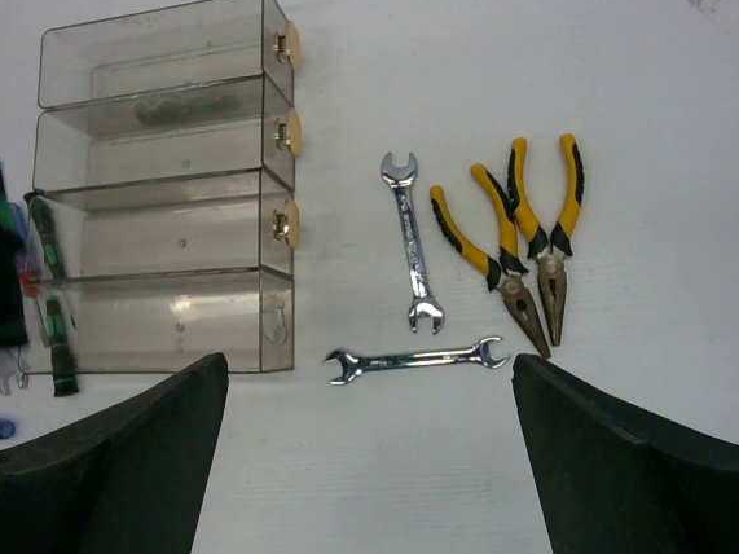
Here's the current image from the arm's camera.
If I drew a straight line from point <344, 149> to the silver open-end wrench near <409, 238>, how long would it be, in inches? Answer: Approx. 3.9 inches.
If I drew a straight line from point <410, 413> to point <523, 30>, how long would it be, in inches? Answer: Approx. 13.0 inches.
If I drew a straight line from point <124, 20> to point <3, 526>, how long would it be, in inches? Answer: Approx. 20.7 inches.
